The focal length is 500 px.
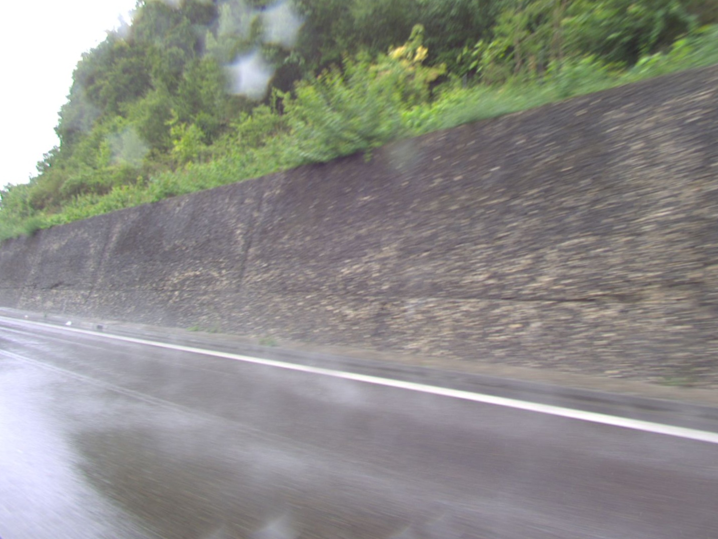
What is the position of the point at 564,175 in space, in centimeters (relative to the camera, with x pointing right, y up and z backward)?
(308, 137, -744)

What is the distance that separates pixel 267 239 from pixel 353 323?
152 inches

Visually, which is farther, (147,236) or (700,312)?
(147,236)

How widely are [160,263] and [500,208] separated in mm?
11669

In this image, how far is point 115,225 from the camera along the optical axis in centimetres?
1970

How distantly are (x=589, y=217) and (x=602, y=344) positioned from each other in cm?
178

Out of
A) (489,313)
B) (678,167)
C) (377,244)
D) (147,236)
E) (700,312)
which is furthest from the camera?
(147,236)

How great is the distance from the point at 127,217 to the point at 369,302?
1319cm

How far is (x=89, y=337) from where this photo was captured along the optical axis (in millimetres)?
13783

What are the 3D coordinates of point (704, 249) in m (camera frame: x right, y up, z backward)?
(4.24, 0.23, -6.04)

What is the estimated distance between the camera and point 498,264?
788cm

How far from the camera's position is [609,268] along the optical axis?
678cm

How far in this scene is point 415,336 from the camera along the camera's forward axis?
8.51 metres

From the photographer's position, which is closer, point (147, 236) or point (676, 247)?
point (676, 247)

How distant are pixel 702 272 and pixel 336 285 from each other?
6.20m

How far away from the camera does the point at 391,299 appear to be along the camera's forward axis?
29.7ft

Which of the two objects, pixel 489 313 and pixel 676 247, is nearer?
pixel 676 247

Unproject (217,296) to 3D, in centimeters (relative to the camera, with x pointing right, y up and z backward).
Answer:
(-368, -70, -1311)

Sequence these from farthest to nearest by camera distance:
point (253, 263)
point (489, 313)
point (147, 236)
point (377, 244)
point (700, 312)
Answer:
1. point (147, 236)
2. point (253, 263)
3. point (377, 244)
4. point (489, 313)
5. point (700, 312)

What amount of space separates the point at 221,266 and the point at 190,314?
5.34 ft

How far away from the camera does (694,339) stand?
230 inches

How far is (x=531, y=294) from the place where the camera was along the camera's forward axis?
733 centimetres

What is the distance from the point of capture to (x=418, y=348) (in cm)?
838
